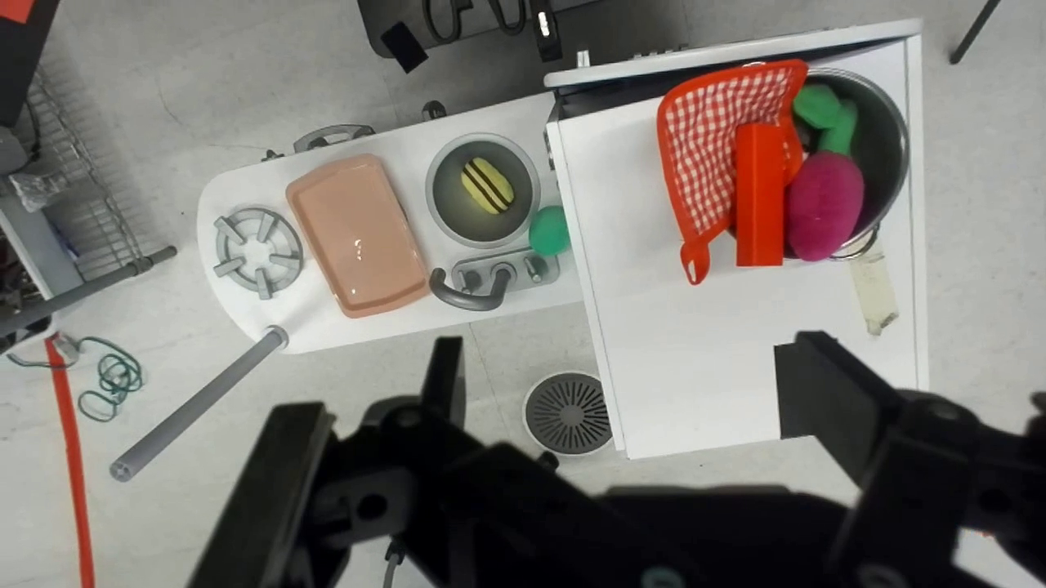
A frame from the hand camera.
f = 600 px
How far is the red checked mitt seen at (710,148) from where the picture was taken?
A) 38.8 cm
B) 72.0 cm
A
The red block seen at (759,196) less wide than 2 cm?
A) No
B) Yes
A
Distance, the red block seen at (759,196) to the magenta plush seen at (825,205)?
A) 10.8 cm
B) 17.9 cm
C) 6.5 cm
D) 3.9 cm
D
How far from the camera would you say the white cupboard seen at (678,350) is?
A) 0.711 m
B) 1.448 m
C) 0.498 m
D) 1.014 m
C
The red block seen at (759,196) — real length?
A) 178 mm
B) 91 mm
B
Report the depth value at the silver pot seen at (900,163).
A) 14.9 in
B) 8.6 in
A
